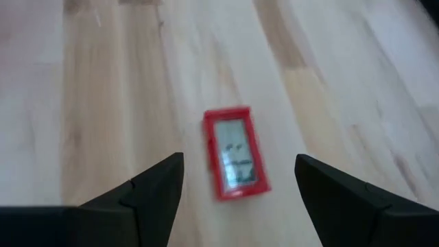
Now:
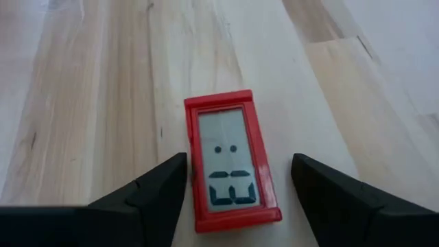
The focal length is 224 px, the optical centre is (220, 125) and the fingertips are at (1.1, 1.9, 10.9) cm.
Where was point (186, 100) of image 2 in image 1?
[206, 112]
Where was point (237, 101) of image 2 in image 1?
[240, 113]
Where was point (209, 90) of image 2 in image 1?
[216, 101]
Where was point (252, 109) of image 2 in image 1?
[249, 119]
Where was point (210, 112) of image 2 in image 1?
[222, 121]
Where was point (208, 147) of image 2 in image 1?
[223, 145]
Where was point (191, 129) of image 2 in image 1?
[211, 133]
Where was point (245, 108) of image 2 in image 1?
[245, 119]
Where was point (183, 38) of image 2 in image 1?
[192, 56]
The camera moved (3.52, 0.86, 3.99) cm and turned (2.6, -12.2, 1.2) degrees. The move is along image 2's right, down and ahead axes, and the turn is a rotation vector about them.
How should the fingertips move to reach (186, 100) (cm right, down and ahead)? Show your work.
Same point in image 1: (206, 112)
Lens distortion: small
Corrected for the turn = (206, 112) rotated by (-2.6, 12.2, -1.2) degrees = (254, 122)
Disparity in x = 254 − 186 = 68 px
Pixels from centre = 254 − 220 = 34 px
Depth = (focal length × move right − pixels from centre × move ahead) / disparity = (224 × 3.52 − 34 × 3.99) / 68 = (788.48 − 135.66) / 68 = 652.82 / 68 = 9.6 cm
Right of the camera = (x − centre x) × depth / focal length = (186 − 220) × 9.6 / 224 = -1.5 cm
Down from the camera = (y − centre y) × depth / focal length = (100 − 125) × 9.6 / 224 = -1.1 cm
From the fingertips = (right, down, depth) − fingertips = (-1.5, -1.1, 9.6) − (1.1, 1.9, 10.9) = (-2.6, -3.0, -1.3) cm
If I closed now, would that point be between the fingertips? no
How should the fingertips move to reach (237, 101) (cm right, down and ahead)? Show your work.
Same point in image 1: (240, 113)
Lens distortion: small
Corrected for the turn = (240, 113) rotated by (-2.6, 12.2, -1.2) degrees = (290, 122)
Disparity in x = 290 − 237 = 53 px
Pixels from centre = 290 − 220 = 70 px
Depth = (focal length × move right − pixels from centre × move ahead) / disparity = (224 × 3.52 − 70 × 3.99) / 53 = (788.48 − 279.3) / 53 = 509.18 / 53 = 9.6 cm
Right of the camera = (x − centre x) × depth / focal length = (237 − 220) × 9.6 / 224 = 0.7 cm
Down from the camera = (y − centre y) × depth / focal length = (101 − 125) × 9.6 / 224 = -1.0 cm
From the fingertips = (right, down, depth) − fingertips = (0.7, -1.0, 9.6) − (1.1, 1.9, 10.9) = (-0.4, -2.9, -1.3) cm
If I closed now, would that point be between the fingertips? no
